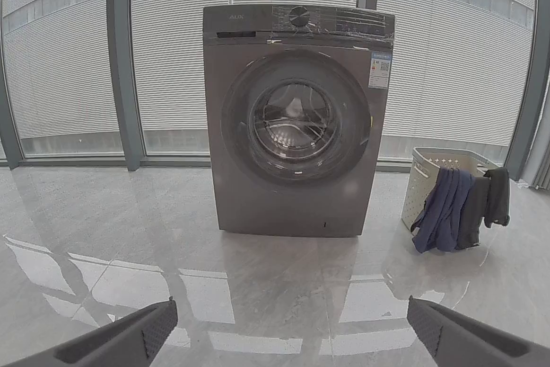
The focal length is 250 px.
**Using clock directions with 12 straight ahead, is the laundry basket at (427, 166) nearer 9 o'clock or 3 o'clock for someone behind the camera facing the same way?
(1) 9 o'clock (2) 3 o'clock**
(2)

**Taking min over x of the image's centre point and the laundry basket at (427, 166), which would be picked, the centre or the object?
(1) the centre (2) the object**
(1)

